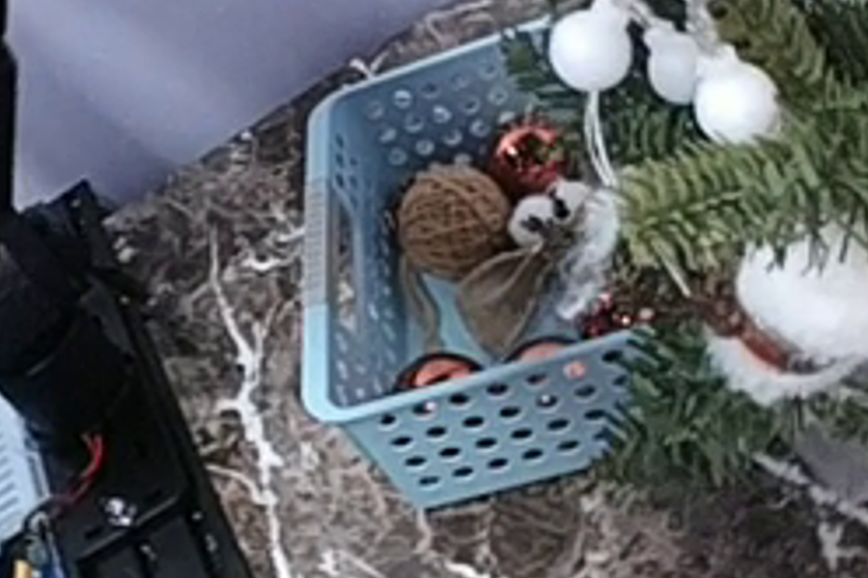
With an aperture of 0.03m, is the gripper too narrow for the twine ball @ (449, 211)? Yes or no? yes
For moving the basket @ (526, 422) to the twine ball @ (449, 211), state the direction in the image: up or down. up
